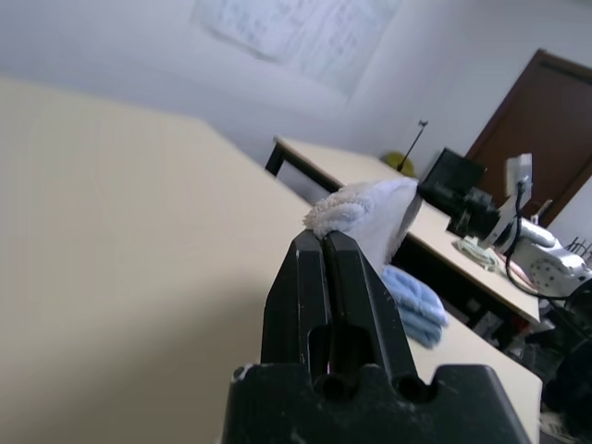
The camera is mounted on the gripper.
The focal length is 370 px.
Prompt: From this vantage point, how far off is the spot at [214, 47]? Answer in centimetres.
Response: I'd say 155.6 centimetres.

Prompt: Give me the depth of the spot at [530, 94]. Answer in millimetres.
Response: Depth: 3424 millimetres.

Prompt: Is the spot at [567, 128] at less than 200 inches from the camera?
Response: yes

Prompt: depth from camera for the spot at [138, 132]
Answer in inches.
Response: Somewhere near 32.6 inches.

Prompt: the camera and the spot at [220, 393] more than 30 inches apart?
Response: no

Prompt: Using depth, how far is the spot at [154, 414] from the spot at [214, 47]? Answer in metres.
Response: The distance is about 1.561 metres.

